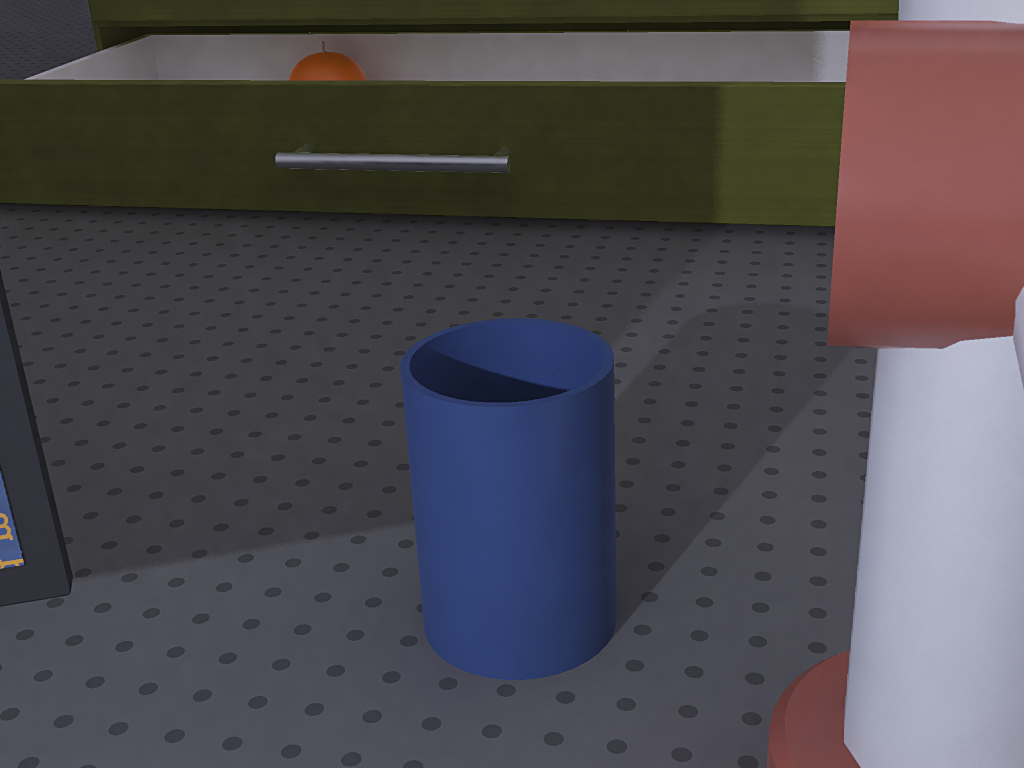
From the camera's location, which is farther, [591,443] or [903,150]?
[591,443]

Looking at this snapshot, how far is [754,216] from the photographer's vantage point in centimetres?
81.4

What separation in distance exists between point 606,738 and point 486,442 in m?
0.102

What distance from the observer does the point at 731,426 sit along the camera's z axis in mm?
576

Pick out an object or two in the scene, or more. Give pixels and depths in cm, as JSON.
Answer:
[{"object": "mug", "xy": [513, 494], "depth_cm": 38.6}]

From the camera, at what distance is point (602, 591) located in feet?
1.378

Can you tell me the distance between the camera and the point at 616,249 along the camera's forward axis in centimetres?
80.6

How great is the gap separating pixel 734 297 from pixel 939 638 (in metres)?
0.446

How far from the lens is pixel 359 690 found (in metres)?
0.416

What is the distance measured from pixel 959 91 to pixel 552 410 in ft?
0.555

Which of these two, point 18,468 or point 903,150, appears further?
point 18,468

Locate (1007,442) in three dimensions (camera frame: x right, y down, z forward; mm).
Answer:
(106, 13, 263)

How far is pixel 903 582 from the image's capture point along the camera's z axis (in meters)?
0.292

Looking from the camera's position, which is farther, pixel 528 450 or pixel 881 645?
pixel 528 450

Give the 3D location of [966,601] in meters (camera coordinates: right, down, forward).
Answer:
(0.104, 0.050, 0.283)

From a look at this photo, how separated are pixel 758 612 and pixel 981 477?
7.38 inches

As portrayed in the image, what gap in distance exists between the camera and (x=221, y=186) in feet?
2.932

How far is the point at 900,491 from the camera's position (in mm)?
284
